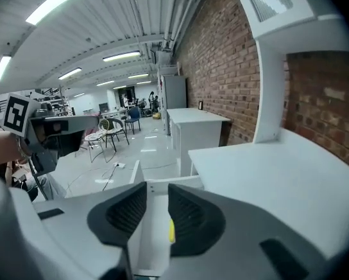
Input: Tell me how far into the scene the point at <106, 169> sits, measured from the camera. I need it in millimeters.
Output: Its depth is about 1382 mm.
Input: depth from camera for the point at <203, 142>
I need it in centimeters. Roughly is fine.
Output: Around 109 cm.
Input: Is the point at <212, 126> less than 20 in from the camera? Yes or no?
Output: No.
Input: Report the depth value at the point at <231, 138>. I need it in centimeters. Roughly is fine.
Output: 106 cm or so.
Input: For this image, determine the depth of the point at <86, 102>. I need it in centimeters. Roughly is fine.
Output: I'd say 403 cm.
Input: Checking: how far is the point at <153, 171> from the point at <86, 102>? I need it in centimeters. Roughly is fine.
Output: I get 596 cm.
